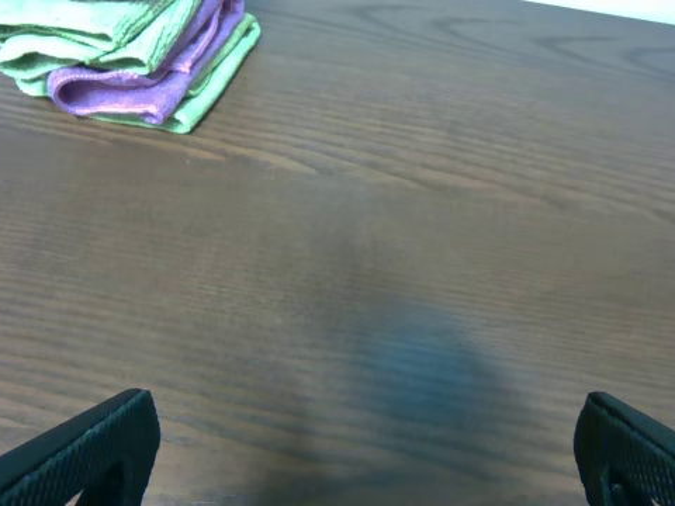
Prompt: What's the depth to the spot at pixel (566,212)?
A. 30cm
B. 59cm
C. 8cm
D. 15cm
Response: A. 30cm

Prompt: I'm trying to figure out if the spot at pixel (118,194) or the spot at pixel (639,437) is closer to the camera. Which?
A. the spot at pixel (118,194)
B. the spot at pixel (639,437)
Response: B. the spot at pixel (639,437)

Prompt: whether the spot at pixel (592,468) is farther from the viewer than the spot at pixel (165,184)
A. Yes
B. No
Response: B. No

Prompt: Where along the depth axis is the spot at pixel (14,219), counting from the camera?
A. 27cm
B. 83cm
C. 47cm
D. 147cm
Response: A. 27cm

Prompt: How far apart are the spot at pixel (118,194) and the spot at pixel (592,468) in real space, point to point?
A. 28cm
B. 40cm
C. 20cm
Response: A. 28cm

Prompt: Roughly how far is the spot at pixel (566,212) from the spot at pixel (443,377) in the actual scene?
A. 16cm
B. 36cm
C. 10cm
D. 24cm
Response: A. 16cm

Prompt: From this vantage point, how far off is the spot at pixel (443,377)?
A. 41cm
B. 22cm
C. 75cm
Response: B. 22cm

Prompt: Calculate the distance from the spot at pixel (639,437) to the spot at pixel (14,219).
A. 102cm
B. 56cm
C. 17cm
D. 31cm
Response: D. 31cm

